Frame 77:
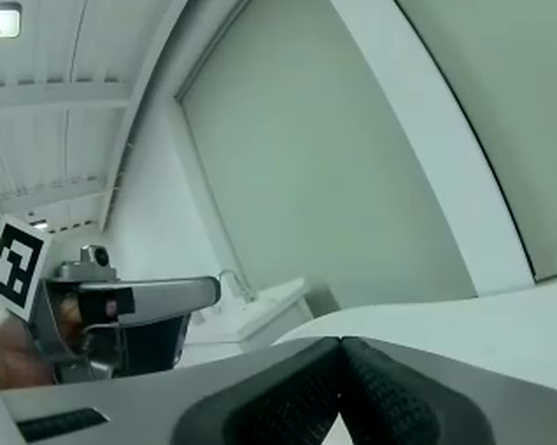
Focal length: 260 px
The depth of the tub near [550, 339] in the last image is 1.4ft.
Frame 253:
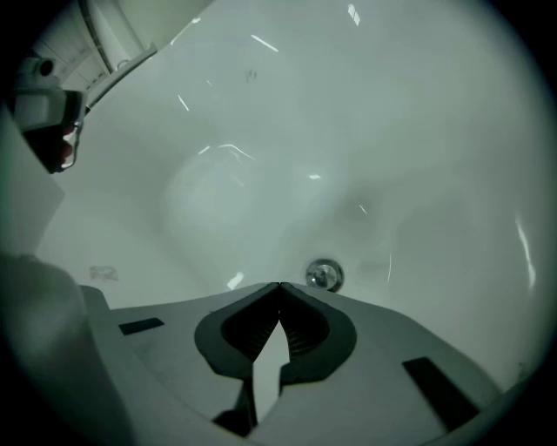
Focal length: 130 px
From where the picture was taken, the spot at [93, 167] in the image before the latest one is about 10.9ft away.
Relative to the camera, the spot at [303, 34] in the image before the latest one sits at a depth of 3.9ft.
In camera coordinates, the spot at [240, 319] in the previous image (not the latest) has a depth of 4.2ft.
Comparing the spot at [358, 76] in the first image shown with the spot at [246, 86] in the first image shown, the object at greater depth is the spot at [246, 86] in the first image shown.
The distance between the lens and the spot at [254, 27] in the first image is 4.7ft.
